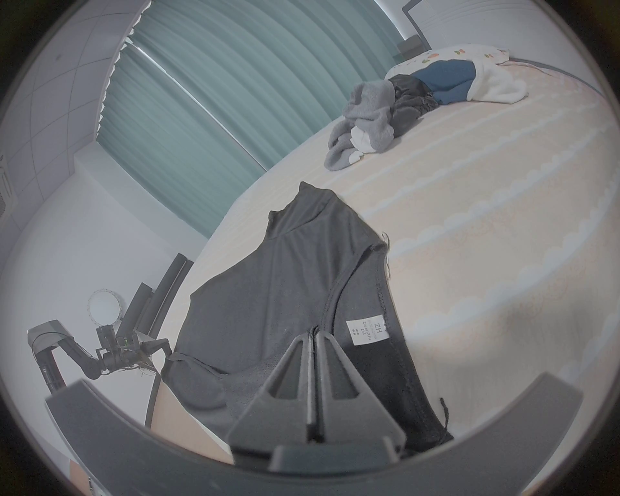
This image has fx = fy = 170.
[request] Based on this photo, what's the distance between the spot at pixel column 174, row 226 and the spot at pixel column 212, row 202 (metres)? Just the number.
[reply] 0.74
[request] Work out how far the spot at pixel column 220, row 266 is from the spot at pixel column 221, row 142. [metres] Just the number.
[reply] 1.54
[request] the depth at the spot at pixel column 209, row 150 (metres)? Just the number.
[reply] 1.44
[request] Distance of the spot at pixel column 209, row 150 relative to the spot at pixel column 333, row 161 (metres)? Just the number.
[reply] 1.74
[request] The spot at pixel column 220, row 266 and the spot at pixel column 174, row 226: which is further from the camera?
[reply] spot at pixel column 174, row 226
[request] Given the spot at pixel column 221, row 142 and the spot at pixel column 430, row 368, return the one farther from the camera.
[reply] spot at pixel column 221, row 142
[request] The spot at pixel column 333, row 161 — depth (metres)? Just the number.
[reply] 0.38
